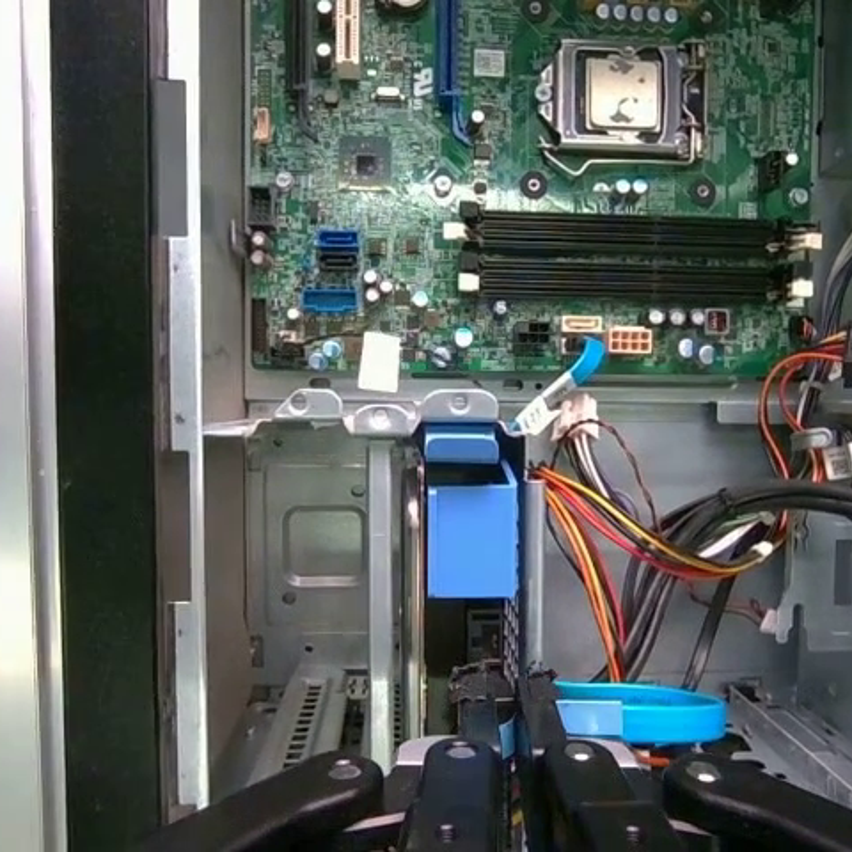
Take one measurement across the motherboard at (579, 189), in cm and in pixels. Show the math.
True span ~ 24.5 cm
Opposite edges: (249, 189), (810, 189)
Span in the image = 810 - 249 = 561 px
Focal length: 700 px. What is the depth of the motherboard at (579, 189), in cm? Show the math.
Distance = focal length * true span / span in the image = 700 * 24.5 / 561 = 30.6 cm
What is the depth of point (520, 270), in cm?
29.9
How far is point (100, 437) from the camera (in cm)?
14.1
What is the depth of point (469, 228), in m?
0.29
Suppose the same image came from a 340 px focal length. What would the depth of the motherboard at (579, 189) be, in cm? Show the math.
Distance = focal length * true span / span in the image = 340 * 24.5 / 561 = 14.8 cm
